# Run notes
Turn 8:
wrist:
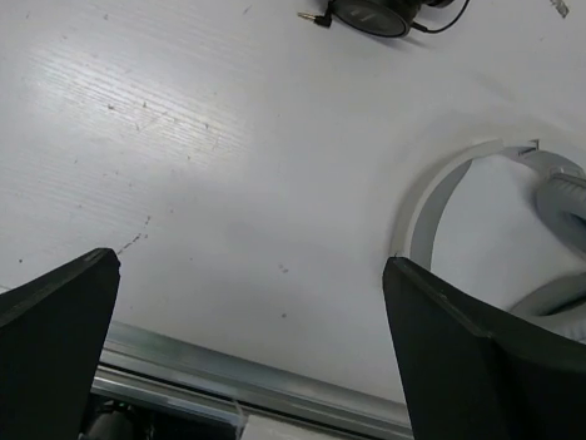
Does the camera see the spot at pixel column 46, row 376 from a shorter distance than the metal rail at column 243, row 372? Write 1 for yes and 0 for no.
1

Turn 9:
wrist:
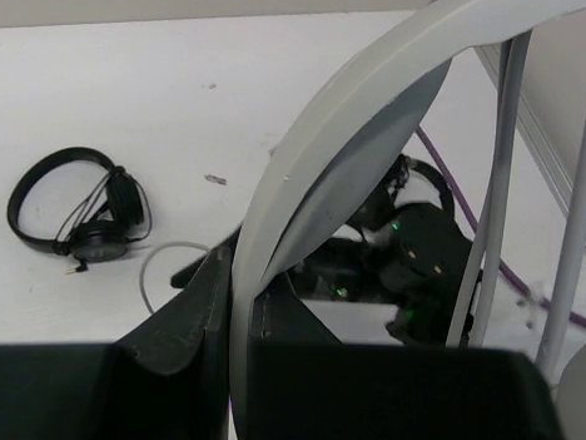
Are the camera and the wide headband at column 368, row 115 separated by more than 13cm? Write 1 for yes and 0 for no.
0

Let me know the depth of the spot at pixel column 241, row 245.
10.6cm

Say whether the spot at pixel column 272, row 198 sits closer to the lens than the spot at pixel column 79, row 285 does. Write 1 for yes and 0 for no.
1

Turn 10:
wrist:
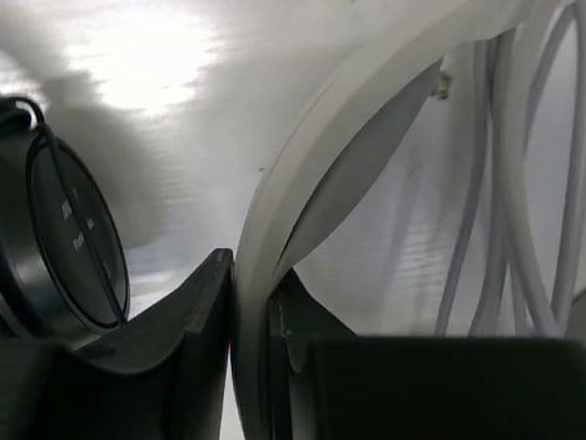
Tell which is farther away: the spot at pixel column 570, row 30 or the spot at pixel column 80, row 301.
the spot at pixel column 570, row 30

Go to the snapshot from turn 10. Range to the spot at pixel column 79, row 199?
14.6cm

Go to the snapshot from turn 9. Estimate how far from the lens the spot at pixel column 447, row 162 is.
81.5cm

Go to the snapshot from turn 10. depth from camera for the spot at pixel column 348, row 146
10.5cm

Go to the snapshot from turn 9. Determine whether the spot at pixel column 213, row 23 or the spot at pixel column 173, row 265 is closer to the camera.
the spot at pixel column 173, row 265

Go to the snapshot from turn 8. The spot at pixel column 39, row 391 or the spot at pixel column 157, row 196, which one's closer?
the spot at pixel column 39, row 391

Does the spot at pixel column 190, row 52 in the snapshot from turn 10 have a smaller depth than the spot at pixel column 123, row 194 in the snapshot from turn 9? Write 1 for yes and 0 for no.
1

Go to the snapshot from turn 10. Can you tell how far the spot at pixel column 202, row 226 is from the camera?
18.9cm

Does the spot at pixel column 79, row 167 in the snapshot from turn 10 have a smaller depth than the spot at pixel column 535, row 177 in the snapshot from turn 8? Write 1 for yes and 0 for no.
1

